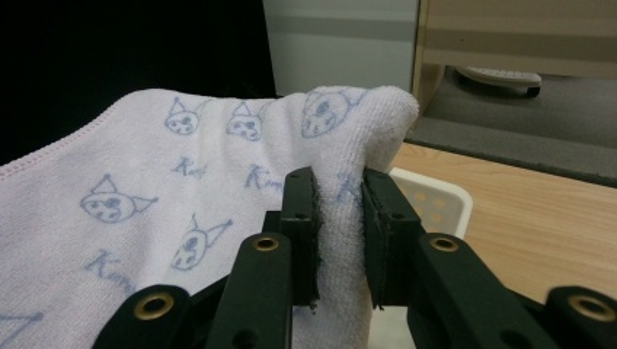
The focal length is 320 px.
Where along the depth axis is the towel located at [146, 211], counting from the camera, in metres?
It's 0.112 metres away.

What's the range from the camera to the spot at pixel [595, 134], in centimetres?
Maybe 126.9 centimetres.

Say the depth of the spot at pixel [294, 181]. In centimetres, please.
It's 8.9 centimetres away.

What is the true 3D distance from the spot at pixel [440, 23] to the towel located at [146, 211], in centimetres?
That's roughly 128.4 centimetres.

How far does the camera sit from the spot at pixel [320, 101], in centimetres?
About 10.3 centimetres from the camera.

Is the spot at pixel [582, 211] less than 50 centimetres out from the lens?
Yes.

